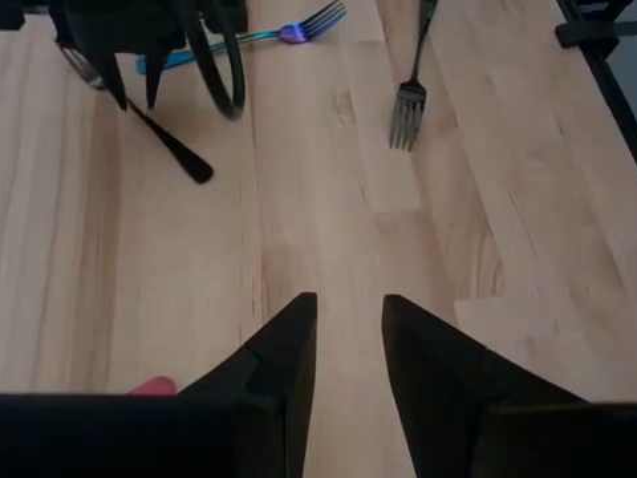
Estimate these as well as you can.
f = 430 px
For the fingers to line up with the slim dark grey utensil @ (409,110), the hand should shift 0.070 m right.
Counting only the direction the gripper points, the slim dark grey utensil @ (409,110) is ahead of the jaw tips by 0.304 m.
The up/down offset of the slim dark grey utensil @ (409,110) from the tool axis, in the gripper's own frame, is 0.035 m up.
